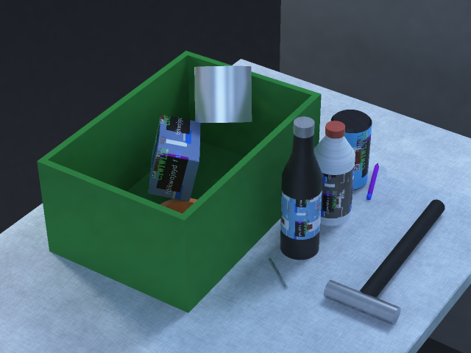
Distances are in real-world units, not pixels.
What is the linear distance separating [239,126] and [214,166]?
0.08 metres

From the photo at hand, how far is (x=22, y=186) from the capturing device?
9.695 feet

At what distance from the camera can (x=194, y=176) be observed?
5.541 feet

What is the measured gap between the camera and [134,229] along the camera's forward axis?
5.101 ft

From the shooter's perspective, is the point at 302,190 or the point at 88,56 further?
the point at 88,56

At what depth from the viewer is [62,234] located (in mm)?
1659

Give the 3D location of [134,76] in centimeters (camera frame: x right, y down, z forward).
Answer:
(-31.3, -31.1, 341.5)

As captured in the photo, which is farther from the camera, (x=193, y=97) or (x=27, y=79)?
(x=27, y=79)

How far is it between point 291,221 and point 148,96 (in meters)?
0.33

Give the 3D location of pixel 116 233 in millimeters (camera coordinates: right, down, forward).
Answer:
(-171, 82, 1583)

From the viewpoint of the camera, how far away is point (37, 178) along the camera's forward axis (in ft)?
9.79

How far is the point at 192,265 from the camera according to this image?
1.55 m

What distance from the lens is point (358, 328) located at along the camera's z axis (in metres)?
1.56

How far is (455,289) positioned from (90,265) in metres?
0.54

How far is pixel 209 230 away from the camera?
1559mm

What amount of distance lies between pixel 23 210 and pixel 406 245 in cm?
145.0

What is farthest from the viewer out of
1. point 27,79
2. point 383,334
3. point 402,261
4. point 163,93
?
point 27,79
